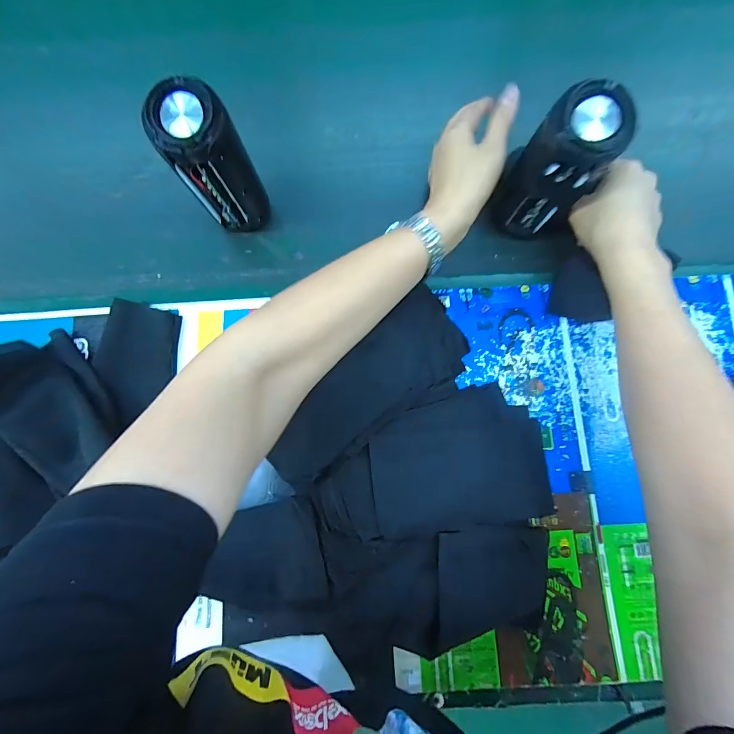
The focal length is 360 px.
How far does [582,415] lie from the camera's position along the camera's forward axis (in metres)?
0.355

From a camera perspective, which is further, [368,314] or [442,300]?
[442,300]

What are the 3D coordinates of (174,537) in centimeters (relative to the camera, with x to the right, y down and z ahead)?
(-8.3, 7.4, 15.5)

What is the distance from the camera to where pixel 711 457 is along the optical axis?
225 millimetres

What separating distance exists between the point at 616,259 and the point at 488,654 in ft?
1.180

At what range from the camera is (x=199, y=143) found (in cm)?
27.3

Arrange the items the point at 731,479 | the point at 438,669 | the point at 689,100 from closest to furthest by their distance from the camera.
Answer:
the point at 731,479 → the point at 438,669 → the point at 689,100

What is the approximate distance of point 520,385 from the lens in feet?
1.188

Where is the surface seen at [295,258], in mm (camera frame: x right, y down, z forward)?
(-80, -121, 398)

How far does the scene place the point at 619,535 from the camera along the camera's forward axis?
335 mm

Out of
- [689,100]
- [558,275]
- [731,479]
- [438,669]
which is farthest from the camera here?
[689,100]

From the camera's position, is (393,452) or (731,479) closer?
(731,479)

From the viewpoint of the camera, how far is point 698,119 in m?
0.407

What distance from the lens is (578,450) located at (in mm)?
350

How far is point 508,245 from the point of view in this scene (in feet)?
1.296

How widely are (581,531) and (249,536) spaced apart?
0.312m

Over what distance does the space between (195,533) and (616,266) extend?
35.4 cm

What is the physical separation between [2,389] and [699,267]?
2.318 feet

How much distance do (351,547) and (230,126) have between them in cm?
36.9

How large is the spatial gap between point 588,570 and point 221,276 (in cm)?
47.0

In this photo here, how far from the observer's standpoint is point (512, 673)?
0.313m

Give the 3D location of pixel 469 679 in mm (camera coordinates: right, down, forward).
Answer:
(91, 275, 314)

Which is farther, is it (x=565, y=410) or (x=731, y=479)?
(x=565, y=410)
